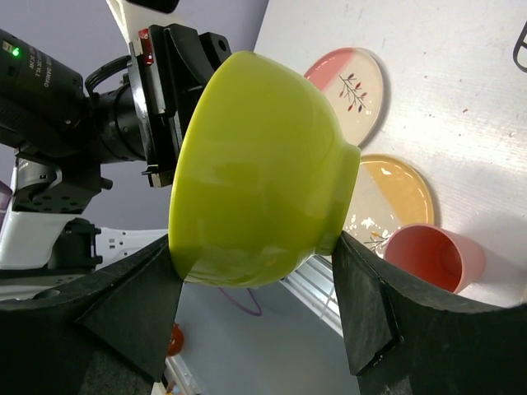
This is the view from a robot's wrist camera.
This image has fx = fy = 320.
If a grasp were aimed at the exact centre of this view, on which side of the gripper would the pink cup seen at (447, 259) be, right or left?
right
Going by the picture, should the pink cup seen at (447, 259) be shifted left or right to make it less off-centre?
left
